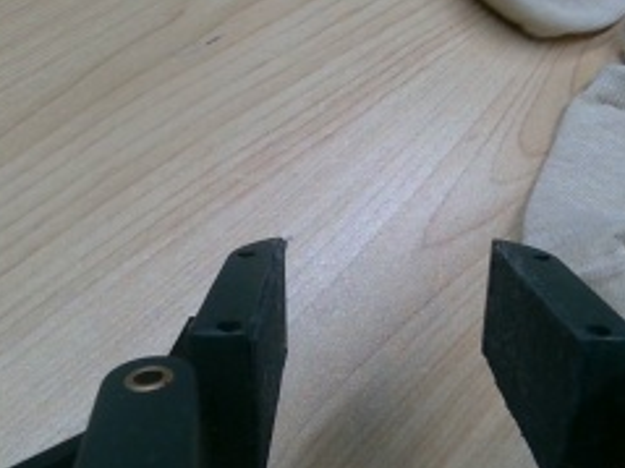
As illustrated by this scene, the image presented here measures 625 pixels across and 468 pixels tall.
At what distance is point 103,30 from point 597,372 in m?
0.198

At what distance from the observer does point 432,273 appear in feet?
0.481

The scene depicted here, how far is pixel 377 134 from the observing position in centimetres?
17.4

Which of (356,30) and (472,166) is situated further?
(356,30)

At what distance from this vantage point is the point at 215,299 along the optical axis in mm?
80

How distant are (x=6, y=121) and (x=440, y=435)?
0.160m

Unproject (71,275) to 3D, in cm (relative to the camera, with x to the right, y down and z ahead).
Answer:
(-6.3, 1.1, 15.1)

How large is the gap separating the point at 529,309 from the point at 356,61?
131mm

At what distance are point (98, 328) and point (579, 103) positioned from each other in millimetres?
153

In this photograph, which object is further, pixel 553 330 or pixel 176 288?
pixel 176 288

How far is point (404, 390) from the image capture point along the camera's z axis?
13.0 cm

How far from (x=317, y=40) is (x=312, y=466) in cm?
14.1

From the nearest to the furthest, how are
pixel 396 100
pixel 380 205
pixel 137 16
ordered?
1. pixel 380 205
2. pixel 396 100
3. pixel 137 16

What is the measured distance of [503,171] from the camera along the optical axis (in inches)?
6.47

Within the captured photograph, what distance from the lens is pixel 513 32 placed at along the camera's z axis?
0.651ft

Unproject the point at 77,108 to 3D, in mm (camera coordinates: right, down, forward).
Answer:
(-75, -40, 185)

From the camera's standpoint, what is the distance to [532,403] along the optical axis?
0.272 feet

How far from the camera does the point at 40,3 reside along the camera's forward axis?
0.216 m

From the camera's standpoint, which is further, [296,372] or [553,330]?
[296,372]

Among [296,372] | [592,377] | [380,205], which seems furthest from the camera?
[380,205]

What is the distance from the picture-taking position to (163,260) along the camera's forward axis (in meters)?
0.152

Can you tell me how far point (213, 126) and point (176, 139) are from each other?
0.039ft

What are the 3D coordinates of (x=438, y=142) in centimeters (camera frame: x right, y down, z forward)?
(3.8, -2.8, 17.2)
